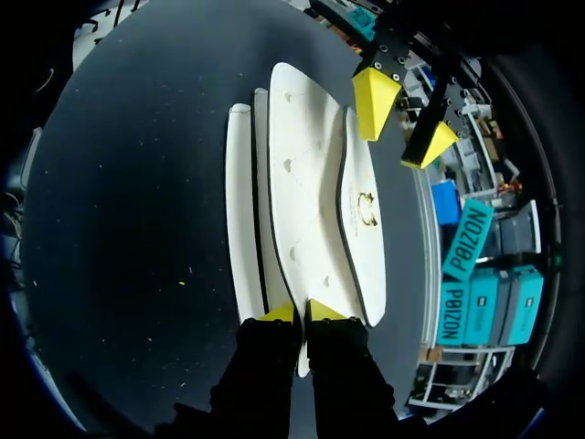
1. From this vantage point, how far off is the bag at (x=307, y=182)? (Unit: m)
0.114 m
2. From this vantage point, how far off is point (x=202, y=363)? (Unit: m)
0.095 m
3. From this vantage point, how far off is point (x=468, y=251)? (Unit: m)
0.594 m
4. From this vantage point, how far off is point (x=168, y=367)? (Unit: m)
0.078 m
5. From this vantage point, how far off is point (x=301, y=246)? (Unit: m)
0.107 m
